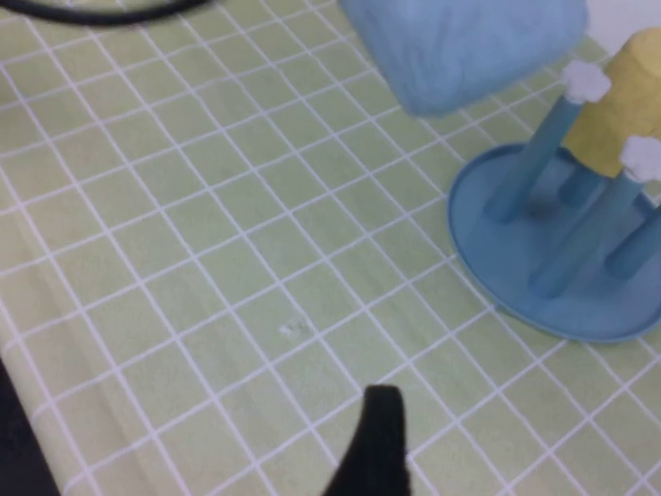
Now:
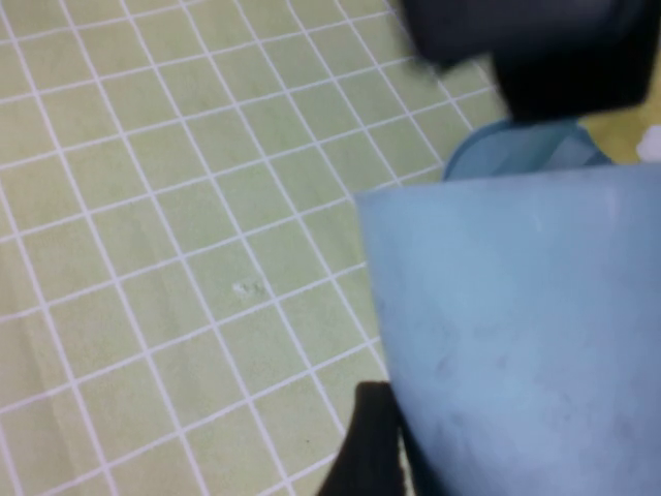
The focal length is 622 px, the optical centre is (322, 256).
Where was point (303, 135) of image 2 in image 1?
[317, 187]
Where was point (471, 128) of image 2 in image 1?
[463, 161]
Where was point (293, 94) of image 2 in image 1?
[302, 153]
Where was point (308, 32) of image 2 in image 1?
[304, 98]
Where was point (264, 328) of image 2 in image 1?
[314, 361]
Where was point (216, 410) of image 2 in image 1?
[284, 441]
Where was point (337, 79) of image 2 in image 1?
[337, 134]
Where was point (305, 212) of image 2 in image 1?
[331, 254]
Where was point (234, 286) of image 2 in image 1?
[281, 328]
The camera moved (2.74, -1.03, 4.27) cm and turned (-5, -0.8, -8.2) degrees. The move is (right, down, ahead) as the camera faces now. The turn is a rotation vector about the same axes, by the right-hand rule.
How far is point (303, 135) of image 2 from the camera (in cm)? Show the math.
Match in image 1: (317, 187)
Lens distortion: small
Without the rotation = (317, 187) rotated by (5, 0.8, 8.2) degrees = (340, 132)
Disparity in x = 340 - 303 = 37 px
Pixels from centre = 340 - 322 = 18 px
Depth = (focal length * move right - pixels from centre * move ahead) / disparity = (622 * 2.74 - 18 * 4.27) / 37 = (1704.28 - 76.86) / 37 = 1627.42 / 37 = 44.0 cm
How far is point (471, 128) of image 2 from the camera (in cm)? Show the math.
Match in image 1: (463, 161)
Lens distortion: small
Without the rotation = (463, 161) rotated by (5, 0.8, 8.2) degrees = (491, 127)
Disparity in x = 491 - 471 = 20 px
Pixels from centre = 491 - 322 = 169 px
Depth = (focal length * move right - pixels from centre * move ahead) / disparity = (622 * 2.74 - 169 * 4.27) / 20 = (1704.28 - 721.63) / 20 = 982.65 / 20 = 49.1 cm
